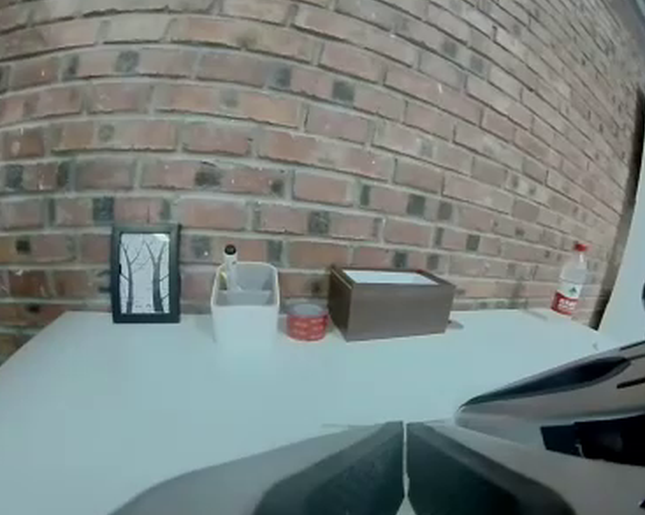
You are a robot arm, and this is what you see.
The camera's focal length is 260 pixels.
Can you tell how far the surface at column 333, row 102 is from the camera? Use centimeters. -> Around 43.9 centimeters
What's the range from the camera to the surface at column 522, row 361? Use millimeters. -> Around 339 millimeters
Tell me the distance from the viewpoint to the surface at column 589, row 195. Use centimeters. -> Around 63.1 centimeters
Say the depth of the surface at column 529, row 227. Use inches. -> Around 23.3 inches
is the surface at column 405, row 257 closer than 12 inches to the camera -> No
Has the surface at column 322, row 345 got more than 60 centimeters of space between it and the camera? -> No
